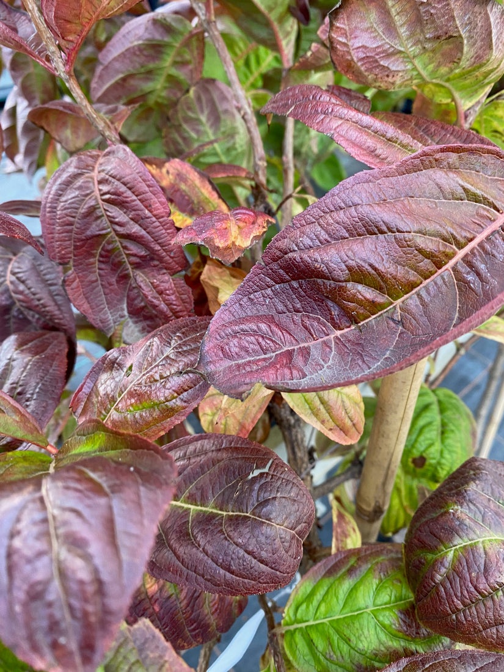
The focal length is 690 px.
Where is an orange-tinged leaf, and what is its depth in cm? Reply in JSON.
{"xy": [226, 232], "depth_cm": 23.1}
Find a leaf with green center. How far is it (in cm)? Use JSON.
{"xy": [115, 242], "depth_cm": 24.9}
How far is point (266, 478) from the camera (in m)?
0.224
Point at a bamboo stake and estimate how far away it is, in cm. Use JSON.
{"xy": [387, 447], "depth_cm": 30.2}
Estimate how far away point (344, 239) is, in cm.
19.1
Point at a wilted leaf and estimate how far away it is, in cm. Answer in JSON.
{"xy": [364, 126], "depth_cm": 21.9}
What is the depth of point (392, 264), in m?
0.186
